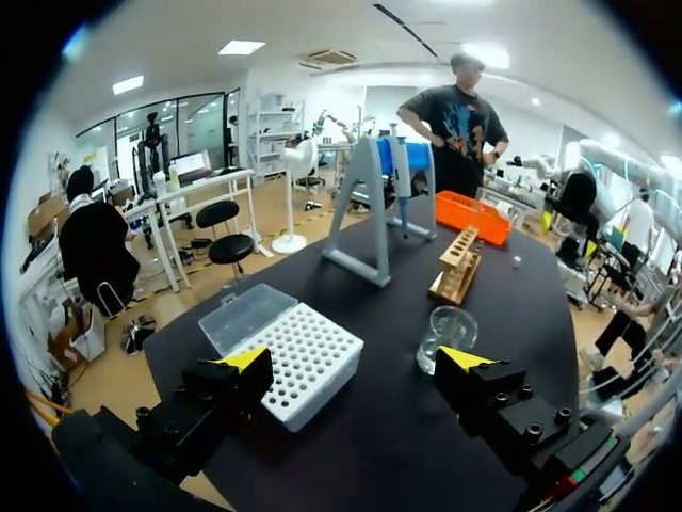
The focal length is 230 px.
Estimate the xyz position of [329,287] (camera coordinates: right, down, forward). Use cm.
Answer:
(-4.2, 3.9, 43.3)

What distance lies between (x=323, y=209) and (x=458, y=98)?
2.26 m

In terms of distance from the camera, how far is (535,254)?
0.65m

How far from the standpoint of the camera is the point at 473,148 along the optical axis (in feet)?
3.28

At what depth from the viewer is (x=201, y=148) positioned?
4065mm

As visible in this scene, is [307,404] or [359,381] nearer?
[307,404]

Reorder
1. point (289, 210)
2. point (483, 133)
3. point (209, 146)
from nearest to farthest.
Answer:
point (483, 133) → point (289, 210) → point (209, 146)

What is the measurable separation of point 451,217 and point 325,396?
2.318ft

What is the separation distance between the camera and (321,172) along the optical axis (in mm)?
4706

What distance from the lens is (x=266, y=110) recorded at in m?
3.61

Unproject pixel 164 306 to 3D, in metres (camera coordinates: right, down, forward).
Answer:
(-1.417, 0.300, 1.262)

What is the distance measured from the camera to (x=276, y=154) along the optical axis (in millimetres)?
4081

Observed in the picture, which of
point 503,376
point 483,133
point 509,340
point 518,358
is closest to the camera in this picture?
point 503,376

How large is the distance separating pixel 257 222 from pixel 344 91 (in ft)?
15.86

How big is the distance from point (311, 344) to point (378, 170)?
28.7 cm

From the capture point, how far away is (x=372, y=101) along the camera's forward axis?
512.5cm

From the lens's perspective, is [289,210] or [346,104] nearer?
[289,210]

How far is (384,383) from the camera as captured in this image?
0.27m

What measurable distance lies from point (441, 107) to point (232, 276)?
1.85 meters

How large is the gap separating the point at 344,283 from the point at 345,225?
6.953 ft

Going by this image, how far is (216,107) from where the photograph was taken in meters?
3.76

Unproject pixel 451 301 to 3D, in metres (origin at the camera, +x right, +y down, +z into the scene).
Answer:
(0.190, 0.065, 0.400)

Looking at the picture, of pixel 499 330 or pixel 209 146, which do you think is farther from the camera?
pixel 209 146
